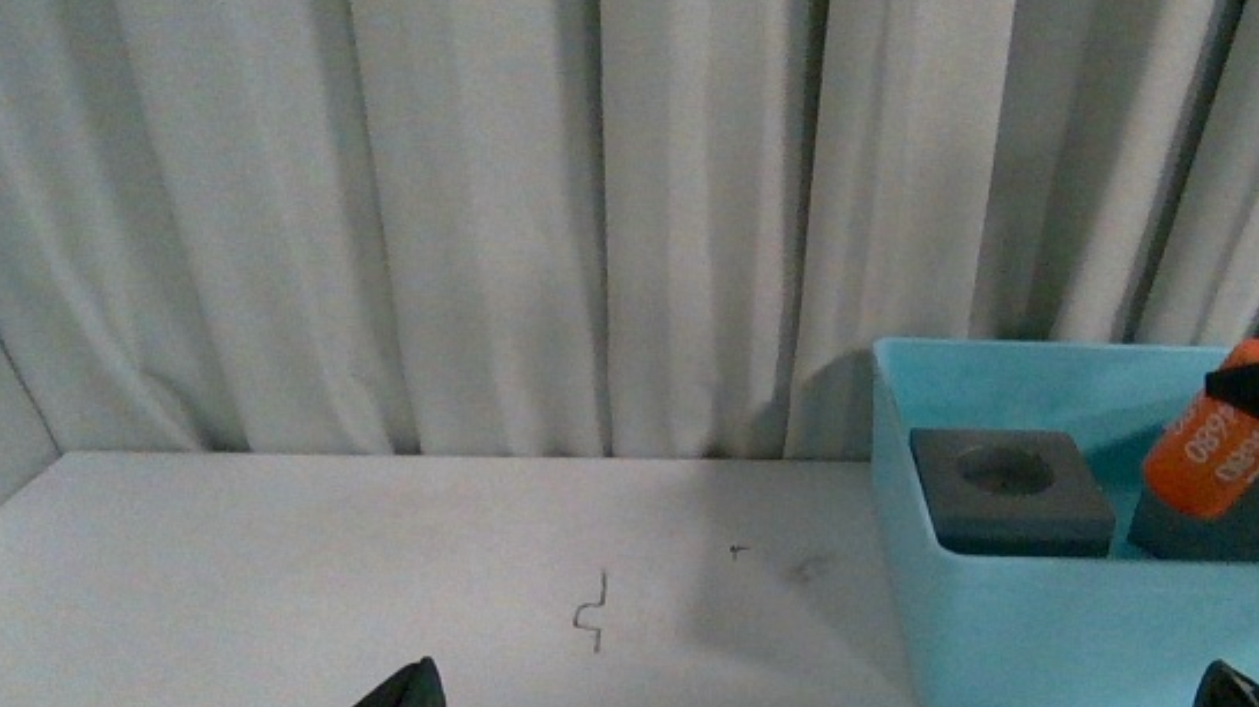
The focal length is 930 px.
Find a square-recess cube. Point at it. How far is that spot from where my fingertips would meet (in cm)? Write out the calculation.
Where the fingertips would meet: pixel (796, 672), depth: about 10.2 cm
Square-recess cube: pixel (1010, 493), depth: about 47.9 cm
Ahead = object depth - fingertip depth = 47.9 - 10.2 = 37.7 cm
Right of the fingertips: about 14.4 cm
Down from the fingertips: about -1.3 cm
Distance = sqrt(ahead^2 + right^2 + down^2) = sqrt(37.7^2 + 14.4^2 + (-1.3)^2) = 40.4 cm
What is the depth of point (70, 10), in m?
0.491
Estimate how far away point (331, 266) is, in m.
0.567
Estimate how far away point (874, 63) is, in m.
0.484
